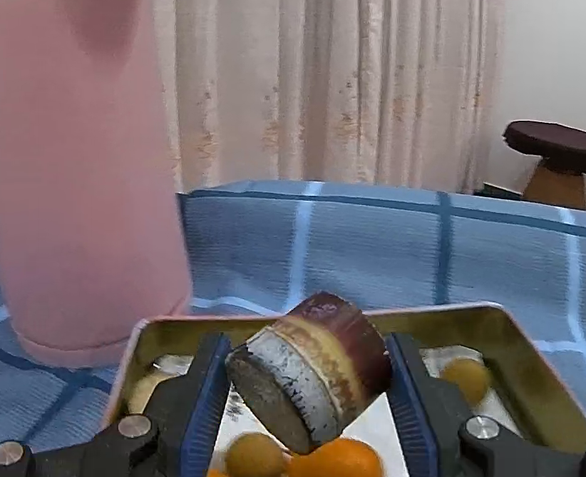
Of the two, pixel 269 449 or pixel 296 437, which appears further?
pixel 269 449

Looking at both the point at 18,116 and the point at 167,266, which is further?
the point at 167,266

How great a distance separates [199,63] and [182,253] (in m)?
0.815

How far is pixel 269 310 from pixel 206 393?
0.686 ft

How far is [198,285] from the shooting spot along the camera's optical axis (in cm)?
32.8

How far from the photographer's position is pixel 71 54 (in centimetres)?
17.7

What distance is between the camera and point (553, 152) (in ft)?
5.516

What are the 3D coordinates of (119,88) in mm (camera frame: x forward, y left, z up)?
(202, 89, 76)

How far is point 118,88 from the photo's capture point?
20.2cm

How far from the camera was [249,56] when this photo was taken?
3.501 ft

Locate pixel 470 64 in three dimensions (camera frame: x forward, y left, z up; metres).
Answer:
(1.935, -0.882, 0.862)

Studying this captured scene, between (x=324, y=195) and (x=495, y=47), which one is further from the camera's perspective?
(x=495, y=47)

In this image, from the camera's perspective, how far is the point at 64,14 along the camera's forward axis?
0.166 meters

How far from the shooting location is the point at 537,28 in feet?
6.505

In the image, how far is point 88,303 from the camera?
228 mm

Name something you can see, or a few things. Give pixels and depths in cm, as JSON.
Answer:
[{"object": "pink tray", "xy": [528, 353], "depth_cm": 19.4}, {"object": "tall pink cylinder", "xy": [72, 167], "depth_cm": 19.9}, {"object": "short purple-skinned cane chunk", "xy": [307, 381], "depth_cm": 9.5}]

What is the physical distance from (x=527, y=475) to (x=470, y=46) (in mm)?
2229

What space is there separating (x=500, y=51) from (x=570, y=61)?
41.6 cm
